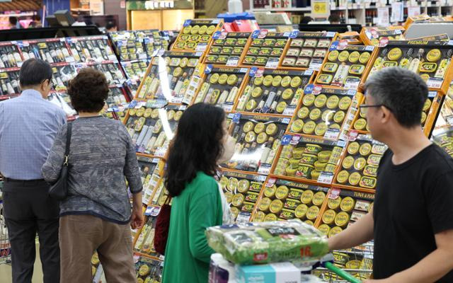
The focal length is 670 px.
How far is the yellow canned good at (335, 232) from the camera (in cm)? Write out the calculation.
Opposite edges: (327, 234), (341, 227)
Physical size ≈ 9.7 cm
Size in pixels = √((341 − 327)² + (234 − 227)²) = 16 px
Depth = focal length × physical size ÷ size in pixels = 670 × 9.7 ÷ 16 = 406.2 cm
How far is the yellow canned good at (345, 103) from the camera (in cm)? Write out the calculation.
Opposite edges: (347, 96), (342, 110)
Physical size ≈ 10.1 cm
Size in pixels = √((347 − 342)² + (110 − 96)²) = 15 px
Depth = focal length × physical size ÷ size in pixels = 670 × 10.1 ÷ 15 = 451.1 cm
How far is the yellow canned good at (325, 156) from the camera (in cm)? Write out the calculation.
Opposite edges: (317, 155), (330, 155)
Physical size ≈ 8.7 cm
Size in pixels = 330 − 317 = 13 px
Depth = focal length × physical size ÷ size in pixels = 670 × 8.7 ÷ 13 = 448.4 cm
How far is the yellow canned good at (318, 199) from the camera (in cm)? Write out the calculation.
Opposite edges: (321, 191), (316, 205)
Physical size ≈ 9.9 cm
Size in pixels = √((321 − 316)² + (205 − 191)²) = 15 px
Depth = focal length × physical size ÷ size in pixels = 670 × 9.9 ÷ 15 = 442.2 cm
